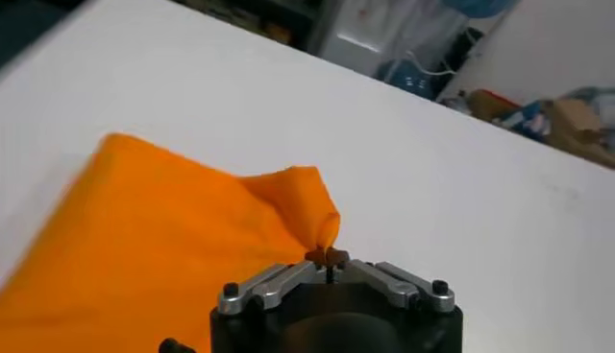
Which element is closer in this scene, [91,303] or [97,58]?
[91,303]

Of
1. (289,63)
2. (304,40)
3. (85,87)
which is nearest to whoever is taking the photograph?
(85,87)

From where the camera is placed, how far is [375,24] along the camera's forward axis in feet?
4.882

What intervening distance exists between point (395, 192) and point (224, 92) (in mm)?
273

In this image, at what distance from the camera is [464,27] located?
177.4 cm

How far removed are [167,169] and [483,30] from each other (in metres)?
2.054

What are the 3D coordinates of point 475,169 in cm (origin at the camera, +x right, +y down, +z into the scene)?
(28.9, -1.8, 55.1)

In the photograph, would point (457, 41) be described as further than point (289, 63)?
Yes

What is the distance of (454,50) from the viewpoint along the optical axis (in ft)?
5.985

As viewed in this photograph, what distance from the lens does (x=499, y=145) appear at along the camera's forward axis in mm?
642

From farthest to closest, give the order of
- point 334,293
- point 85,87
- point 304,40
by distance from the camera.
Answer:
point 304,40, point 85,87, point 334,293

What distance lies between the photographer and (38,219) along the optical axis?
255mm

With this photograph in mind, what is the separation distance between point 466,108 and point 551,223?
1.700m

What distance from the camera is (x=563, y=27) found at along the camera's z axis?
1.790 meters

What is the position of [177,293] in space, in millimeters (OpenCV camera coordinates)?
(-113, 96, 266)

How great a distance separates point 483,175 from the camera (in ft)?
1.807

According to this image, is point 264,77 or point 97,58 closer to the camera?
point 97,58

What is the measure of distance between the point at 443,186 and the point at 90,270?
0.452 metres

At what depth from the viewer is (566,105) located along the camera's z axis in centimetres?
199.7

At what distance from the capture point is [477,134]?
0.637 m

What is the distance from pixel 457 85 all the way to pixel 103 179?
224.6cm

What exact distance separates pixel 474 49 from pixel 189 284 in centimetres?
180.3

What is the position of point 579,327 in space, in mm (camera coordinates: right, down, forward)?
(349, 192, 405)
